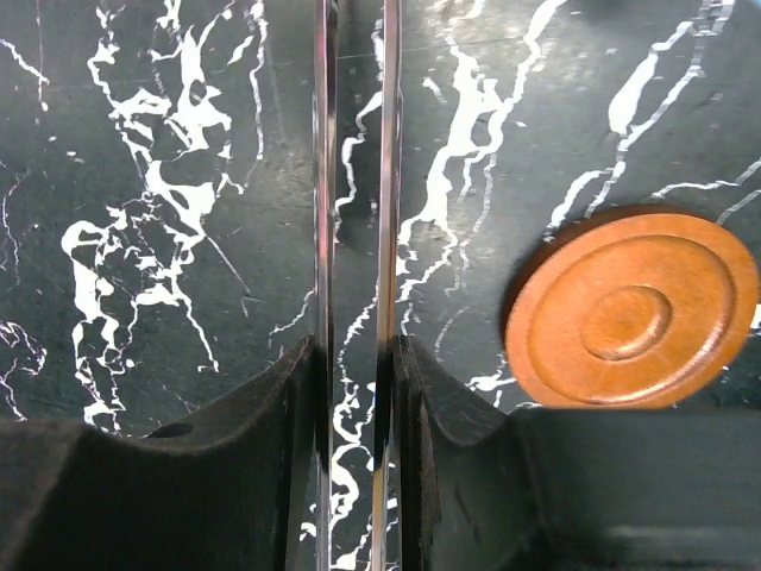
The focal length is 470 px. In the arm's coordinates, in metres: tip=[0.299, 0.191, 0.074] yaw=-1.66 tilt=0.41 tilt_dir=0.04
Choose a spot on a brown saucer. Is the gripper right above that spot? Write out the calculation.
Brown saucer: at (635, 312)
Spot straight below the gripper: (366, 263)
Error right in the picture ≈ 0.121 m
Error up in the picture ≈ -0.019 m
Picture right, in the arm's axes = (cos(yaw), sin(yaw)) = (cos(-1.66), sin(-1.66)) = (-0.089, -0.996)
Picture up, in the arm's axes = (-sin(yaw), cos(yaw)) = (0.996, -0.089)
Move = error right · picture right + error up · picture up = 0.121 · (-0.089, -0.996) + (-0.019) · (0.996, -0.089) = (-0.030, -0.119) m
New position = tip + move = (0.299, 0.191) + (-0.030, -0.119) = (0.269, 0.072) m
Length of the move = √((-0.030)² + (-0.119)²) = 0.123 m
Lined up (within 0.02 m)? 0.123 ≥ 0.02, so no
